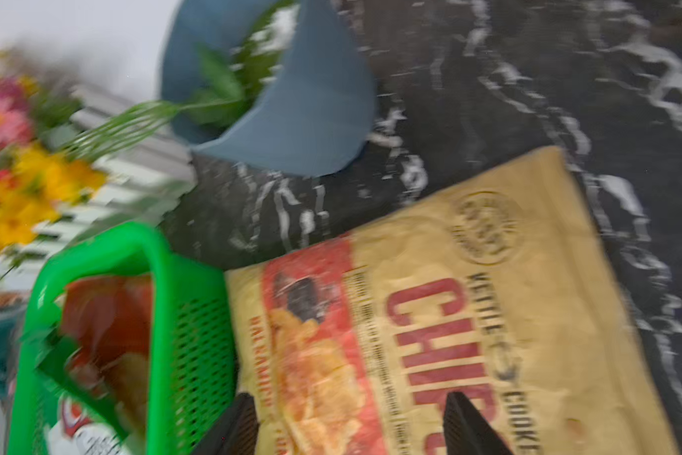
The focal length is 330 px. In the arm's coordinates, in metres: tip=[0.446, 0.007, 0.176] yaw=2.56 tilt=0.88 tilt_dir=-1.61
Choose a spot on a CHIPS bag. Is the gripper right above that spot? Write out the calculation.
CHIPS bag: pixel (482, 328)
Where the gripper would land: (471, 355)
Gap right in the picture: about 0.008 m
Gap up in the picture: about 0.016 m
Picture right, in the arm's axes = (cos(yaw), sin(yaw)) = (cos(2.56), sin(2.56)) = (-0.836, 0.549)
Picture up, in the arm's axes = (-sin(yaw), cos(yaw)) = (-0.549, -0.836)
Move = gap right * picture right + gap up * picture up = 0.008 * (-0.836, 0.549) + 0.016 * (-0.549, -0.836) = (-0.015, -0.009) m
Target = tip + move = (0.446, 0.007) + (-0.015, -0.009) = (0.431, -0.002) m
Length of the move = sqrt((-0.015)^2 + (-0.009)^2) = 0.017 m
Lined up (within 0.02 m)? 0.017 < 0.02, so yes
